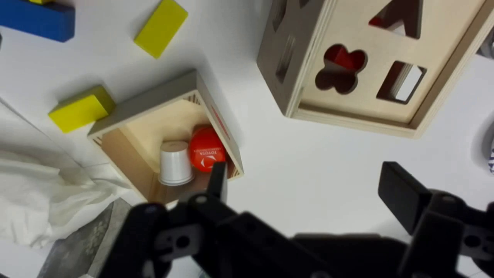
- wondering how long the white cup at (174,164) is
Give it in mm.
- 59mm end to end.
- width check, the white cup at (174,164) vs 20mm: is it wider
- yes
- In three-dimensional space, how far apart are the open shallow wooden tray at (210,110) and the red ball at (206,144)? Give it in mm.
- 51mm or so.
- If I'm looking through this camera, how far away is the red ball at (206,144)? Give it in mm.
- Somewhere near 350mm.
